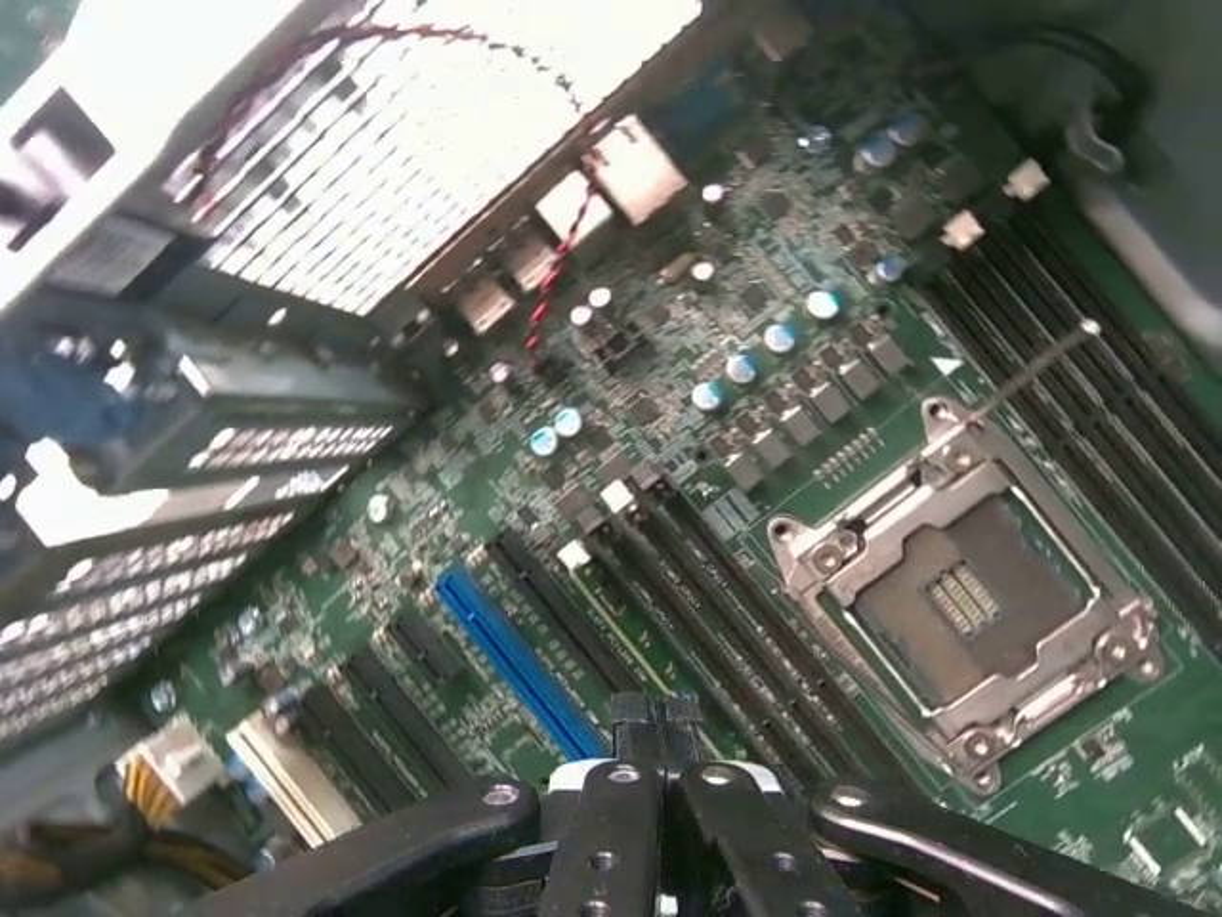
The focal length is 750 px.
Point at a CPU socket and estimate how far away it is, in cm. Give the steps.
Pixel: (957, 591)
Opposite edges: (874, 486), (1061, 716)
Size in pixels = √((1061 - 874)² + (716 - 486)²) = 296 px
Physical size ≈ 8.4 cm
Distance = focal length · physical size / size in pixels = 750 · 8.4 / 296 = 21.3 cm
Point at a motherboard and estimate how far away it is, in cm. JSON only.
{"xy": [846, 457], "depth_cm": 21.9}
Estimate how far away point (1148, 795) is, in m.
0.216
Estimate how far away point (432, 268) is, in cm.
19.7
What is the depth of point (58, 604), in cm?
15.6
